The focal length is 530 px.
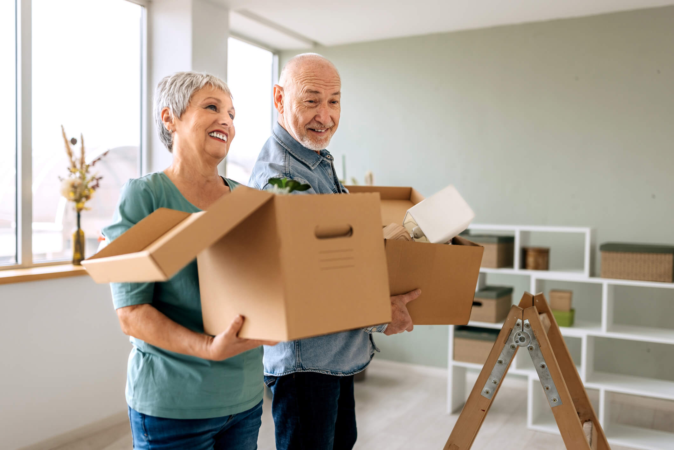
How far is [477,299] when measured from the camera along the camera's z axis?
3.29 m

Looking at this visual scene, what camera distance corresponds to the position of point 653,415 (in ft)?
10.8

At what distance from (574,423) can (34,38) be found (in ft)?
10.0

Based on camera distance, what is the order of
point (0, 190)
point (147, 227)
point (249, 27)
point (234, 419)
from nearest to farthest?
point (147, 227) < point (234, 419) < point (0, 190) < point (249, 27)

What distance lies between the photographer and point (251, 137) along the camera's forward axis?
420cm

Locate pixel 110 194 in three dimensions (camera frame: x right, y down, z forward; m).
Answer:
(-1.38, -0.18, 3.23)

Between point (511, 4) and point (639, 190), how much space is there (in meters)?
1.43

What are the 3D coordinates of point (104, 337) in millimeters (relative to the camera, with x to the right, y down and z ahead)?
(-1276, 618, 2916)

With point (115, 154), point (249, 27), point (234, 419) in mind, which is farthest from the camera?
point (249, 27)

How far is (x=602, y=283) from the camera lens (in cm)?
325

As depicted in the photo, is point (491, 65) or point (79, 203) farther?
point (491, 65)

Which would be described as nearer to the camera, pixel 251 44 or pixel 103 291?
pixel 103 291

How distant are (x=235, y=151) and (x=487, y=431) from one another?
8.48ft

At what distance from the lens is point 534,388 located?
307cm

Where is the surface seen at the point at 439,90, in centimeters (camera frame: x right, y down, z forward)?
(77, -101, 400)

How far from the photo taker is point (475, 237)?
3281mm

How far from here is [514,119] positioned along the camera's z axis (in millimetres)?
3762

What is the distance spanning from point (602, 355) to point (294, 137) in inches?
119

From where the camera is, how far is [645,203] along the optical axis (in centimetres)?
340

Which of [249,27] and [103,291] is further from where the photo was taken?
[249,27]

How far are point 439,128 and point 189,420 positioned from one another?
3.33m

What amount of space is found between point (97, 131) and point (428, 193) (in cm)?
232

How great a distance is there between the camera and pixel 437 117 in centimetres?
401
